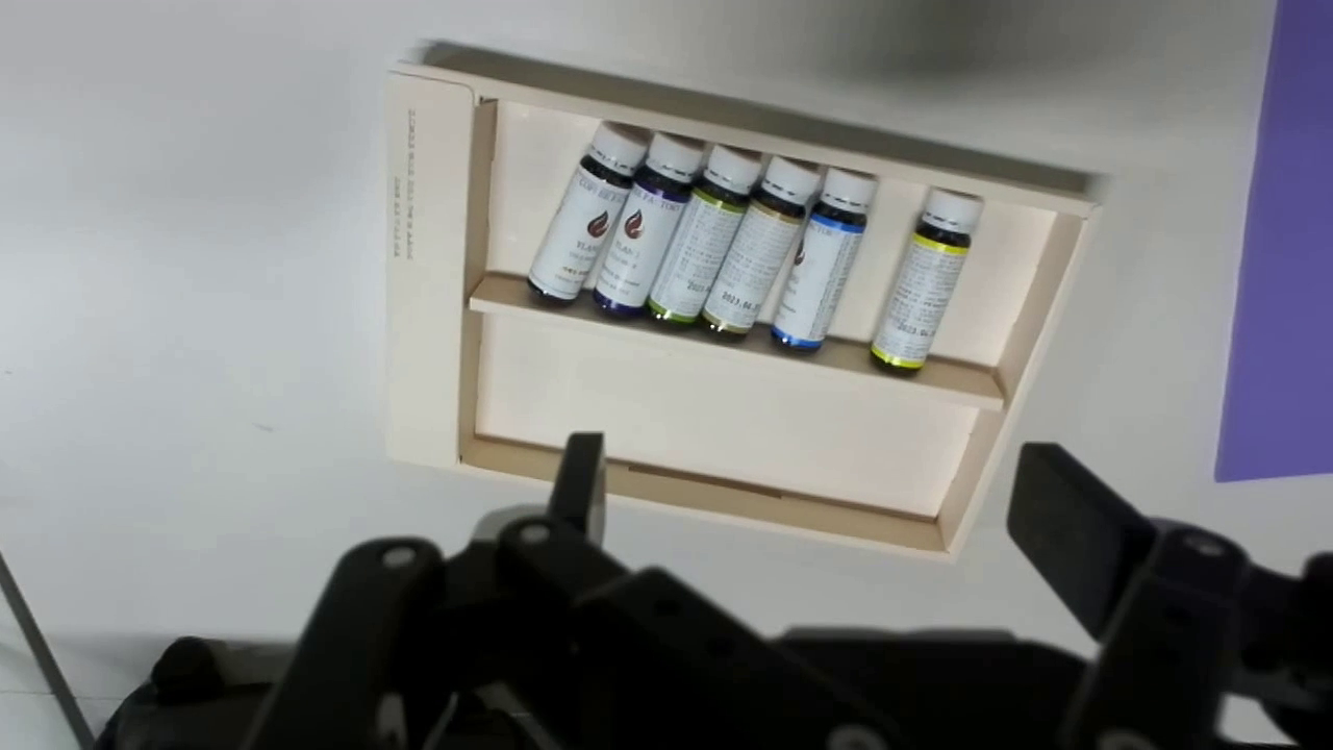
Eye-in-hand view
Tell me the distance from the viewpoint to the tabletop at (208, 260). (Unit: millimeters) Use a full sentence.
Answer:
The z-distance from the camera to the tabletop at (208, 260) is 361 millimeters.
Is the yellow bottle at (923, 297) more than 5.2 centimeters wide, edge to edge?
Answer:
No
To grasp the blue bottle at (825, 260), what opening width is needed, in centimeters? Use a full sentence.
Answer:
The span of the blue bottle at (825, 260) from edge to edge is 2.3 centimeters.
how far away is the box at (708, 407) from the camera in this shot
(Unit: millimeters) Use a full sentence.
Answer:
Along the camera's viewing axis, the box at (708, 407) is 375 millimeters out.
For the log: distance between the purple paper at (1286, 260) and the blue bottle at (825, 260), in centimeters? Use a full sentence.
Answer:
The estimated distance from the blue bottle at (825, 260) to the purple paper at (1286, 260) is 19.8 centimeters.
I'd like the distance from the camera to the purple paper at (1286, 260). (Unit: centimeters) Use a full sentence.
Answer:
The range from the camera to the purple paper at (1286, 260) is 32.6 centimeters.
